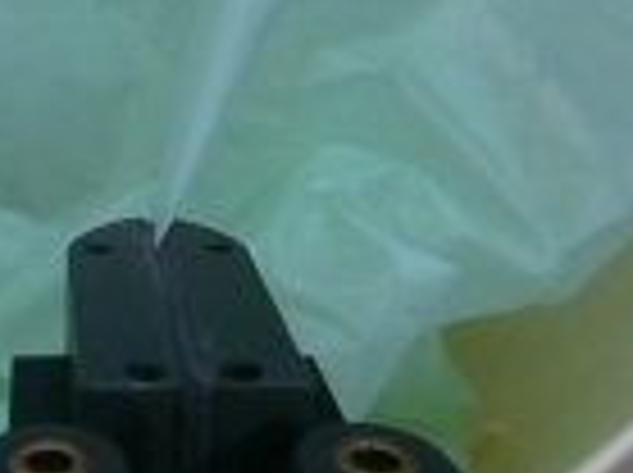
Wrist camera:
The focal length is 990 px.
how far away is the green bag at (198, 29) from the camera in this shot 148 mm
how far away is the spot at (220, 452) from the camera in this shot 81 mm
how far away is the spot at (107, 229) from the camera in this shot 120 mm
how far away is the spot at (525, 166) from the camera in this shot 159 mm
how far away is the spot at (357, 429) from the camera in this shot 79 mm
